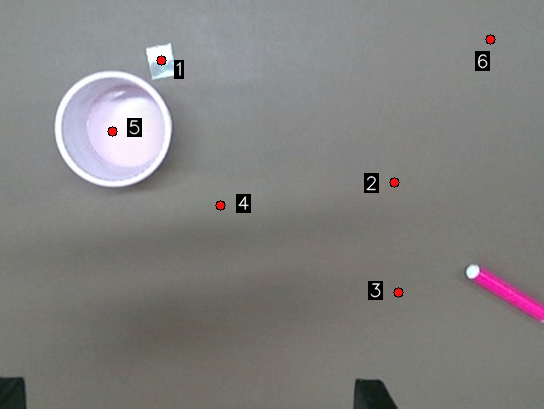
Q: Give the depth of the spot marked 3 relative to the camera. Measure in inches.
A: About 22.9 inches
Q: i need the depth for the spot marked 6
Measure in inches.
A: About 21.9 inches
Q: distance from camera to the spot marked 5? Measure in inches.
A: About 20.2 inches
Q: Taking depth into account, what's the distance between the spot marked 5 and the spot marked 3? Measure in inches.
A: About 12.9 inches
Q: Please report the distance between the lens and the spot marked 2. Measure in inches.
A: About 22.2 inches
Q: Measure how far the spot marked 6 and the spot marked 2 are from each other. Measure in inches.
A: About 6.6 inches
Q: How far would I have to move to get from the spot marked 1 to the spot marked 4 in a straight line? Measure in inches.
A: About 5.9 inches
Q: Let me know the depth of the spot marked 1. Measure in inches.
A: About 20.3 inches
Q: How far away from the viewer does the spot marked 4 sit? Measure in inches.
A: About 21.4 inches
